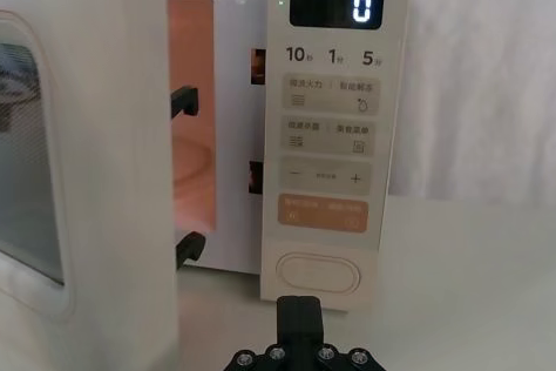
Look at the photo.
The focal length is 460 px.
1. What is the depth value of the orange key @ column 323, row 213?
About 30.3cm
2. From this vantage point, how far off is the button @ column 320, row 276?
About 31.9cm
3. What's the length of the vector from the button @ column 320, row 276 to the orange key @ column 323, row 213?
About 4.9cm
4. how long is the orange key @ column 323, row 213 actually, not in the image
About 5.8cm
